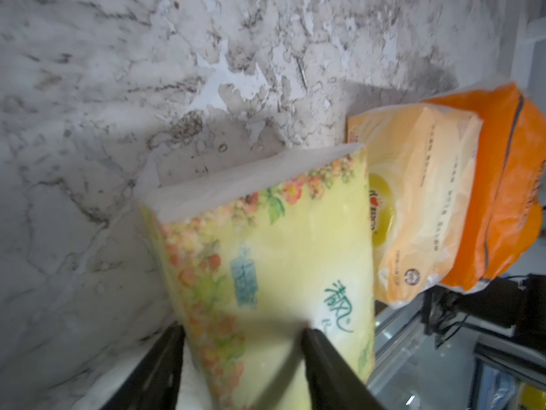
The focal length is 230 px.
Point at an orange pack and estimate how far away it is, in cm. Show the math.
Position in the image: (504, 214)
Endpoints: (489, 90), (501, 273)
Apparent size = sqrt((501 - 489)^2 + (273 - 90)^2) = 183 px
True size: about 14.8 cm
Depth = focal length * true size / apparent size = 230 * 14.8 / 183 = 18.6 cm
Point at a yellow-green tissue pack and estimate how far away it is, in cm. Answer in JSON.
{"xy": [260, 232], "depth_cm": 7.5}
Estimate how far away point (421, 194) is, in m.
0.142
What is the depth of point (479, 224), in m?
0.183
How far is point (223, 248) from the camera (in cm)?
6.9
